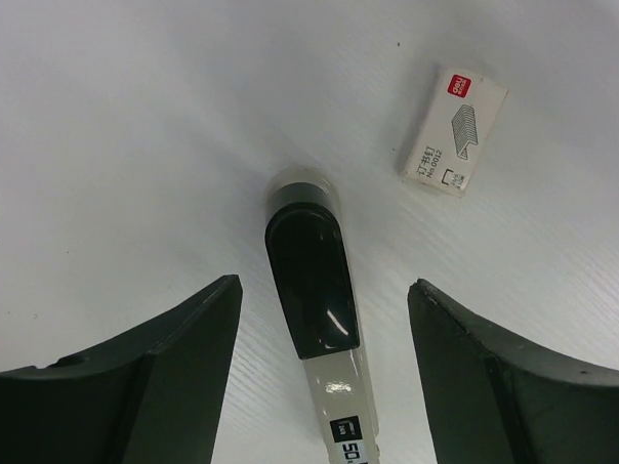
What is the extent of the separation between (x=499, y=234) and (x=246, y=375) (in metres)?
0.155

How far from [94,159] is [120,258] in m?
0.050

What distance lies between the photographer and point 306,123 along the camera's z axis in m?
0.194

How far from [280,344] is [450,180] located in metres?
0.121

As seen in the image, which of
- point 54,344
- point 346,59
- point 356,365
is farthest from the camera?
point 54,344

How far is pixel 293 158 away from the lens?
0.645ft

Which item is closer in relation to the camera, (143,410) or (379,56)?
(143,410)

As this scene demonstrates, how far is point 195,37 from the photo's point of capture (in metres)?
0.186

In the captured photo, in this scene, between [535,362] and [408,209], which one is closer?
[535,362]

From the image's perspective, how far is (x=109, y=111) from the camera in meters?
0.191

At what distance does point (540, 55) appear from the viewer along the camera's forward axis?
0.625 ft

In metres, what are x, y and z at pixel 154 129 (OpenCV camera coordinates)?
(-0.074, -0.049, 0.193)

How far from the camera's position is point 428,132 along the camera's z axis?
0.595 ft

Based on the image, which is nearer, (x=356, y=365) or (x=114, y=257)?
(x=356, y=365)

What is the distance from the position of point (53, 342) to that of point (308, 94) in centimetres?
18.3

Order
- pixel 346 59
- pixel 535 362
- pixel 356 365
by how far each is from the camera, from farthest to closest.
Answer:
pixel 346 59, pixel 356 365, pixel 535 362

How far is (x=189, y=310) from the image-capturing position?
0.356ft

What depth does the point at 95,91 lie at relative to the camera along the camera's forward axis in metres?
0.189

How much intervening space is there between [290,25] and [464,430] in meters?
0.177

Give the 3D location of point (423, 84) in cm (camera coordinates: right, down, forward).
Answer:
(5.5, -7.1, 19.2)

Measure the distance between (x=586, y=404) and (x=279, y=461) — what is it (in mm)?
218

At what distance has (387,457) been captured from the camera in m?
0.229

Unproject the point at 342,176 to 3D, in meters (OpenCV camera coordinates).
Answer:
(0.017, -0.027, 0.199)
